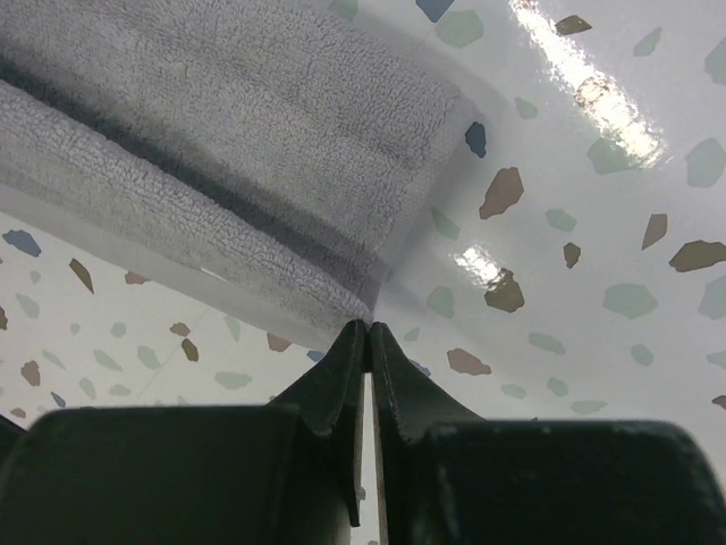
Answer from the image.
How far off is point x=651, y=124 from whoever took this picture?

roughly 141mm

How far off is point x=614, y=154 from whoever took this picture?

roughly 147mm

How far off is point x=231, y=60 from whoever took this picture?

roughly 148mm

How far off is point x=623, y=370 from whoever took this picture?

roughly 185mm

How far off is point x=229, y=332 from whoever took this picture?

roughly 212mm

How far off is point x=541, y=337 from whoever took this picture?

roughly 184mm

